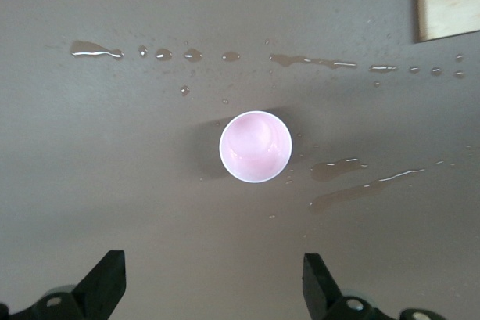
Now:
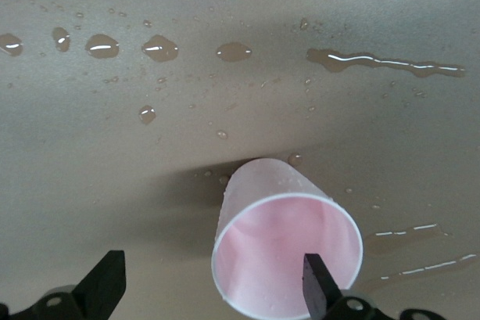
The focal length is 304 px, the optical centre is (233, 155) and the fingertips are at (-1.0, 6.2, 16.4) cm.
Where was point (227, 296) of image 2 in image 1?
[229, 170]
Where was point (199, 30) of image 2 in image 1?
[213, 46]
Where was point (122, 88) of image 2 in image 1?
[172, 76]
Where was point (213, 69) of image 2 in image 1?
[220, 65]
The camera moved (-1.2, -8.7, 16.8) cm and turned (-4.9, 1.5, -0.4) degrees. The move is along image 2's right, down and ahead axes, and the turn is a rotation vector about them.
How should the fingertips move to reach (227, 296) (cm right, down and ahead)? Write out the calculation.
Same point in image 1: (229, 170)
Lens distortion: small
Corrected for the turn = (229, 170) rotated by (4.9, -1.5, 0.4) degrees = (221, 144)
Disparity in y = 144 - 296 = -152 px
Pixels from centre = 144 - 155 = -11 px
Depth = (focal length * move down - pixels from centre * move ahead) / disparity = (304 * (-8.7) - (-11) * 16.8) / (-152) = (-2644.8 - (-184.8)) / (-152) = -2460 / (-152) = 16.2 cm
Right of the camera = (x - centre x) * depth / focal length = (227 - 233) * 16.2 / 304 = -0.3 cm
Down from the camera = (y - centre y) * depth / focal length = (296 - 155) * 16.2 / 304 = 7.5 cm
From the fingertips = (right, down, depth) - fingertips = (-0.3, 7.5, 16.2) - (-1.0, 6.2, 16.4) = (0.7, 1.3, -0.2) cm
Would the fingertips close on that exact spot? maybe
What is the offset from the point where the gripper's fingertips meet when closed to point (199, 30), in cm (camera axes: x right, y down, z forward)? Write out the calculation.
Same point in image 1: (213, 46)
Lens distortion: small
Corrected for the turn = (213, 46) rotated by (4.9, -1.5, 0.4) degrees = (205, 15)
Disparity in y = 15 - 30 = -15 px
Pixels from centre = 15 - 155 = -140 px
Depth = (focal length * move down - pixels from centre * move ahead) / disparity = (304 * (-8.7) - (-140) * 16.8) / (-15) = (-2644.8 - (-2352)) / (-15) = -292.8 / (-15) = 19.5 cm
Right of the camera = (x - centre x) * depth / focal length = (199 - 233) * 19.5 / 304 = -2.2 cm
Down from the camera = (y - centre y) * depth / focal length = (30 - 155) * 19.5 / 304 = -8.0 cm
From the fingertips = (right, down, depth) - fingertips = (-2.2, -8.0, 19.5) - (-1.0, 6.2, 16.4) = (-1.2, -14.2, 3.1) cm
Would the fingertips close on that exact spot? no
